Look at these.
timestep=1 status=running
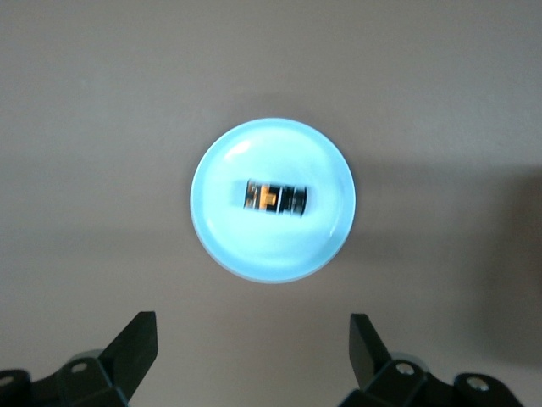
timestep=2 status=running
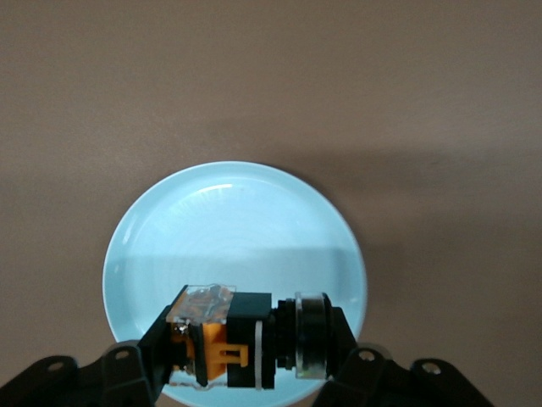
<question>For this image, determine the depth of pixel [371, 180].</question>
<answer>I'd say 0.238 m.</answer>
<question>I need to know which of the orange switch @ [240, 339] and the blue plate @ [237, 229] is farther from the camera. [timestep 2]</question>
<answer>the blue plate</answer>
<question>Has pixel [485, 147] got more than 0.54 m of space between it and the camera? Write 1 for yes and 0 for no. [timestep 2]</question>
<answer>0</answer>
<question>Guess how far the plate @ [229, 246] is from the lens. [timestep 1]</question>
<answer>It's about 0.392 m away.</answer>
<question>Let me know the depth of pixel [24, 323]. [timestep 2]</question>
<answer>Maybe 0.254 m.</answer>
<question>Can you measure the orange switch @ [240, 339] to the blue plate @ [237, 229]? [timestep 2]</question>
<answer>About 0.113 m.</answer>
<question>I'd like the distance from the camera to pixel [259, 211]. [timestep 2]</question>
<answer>The camera is 0.232 m from pixel [259, 211].</answer>
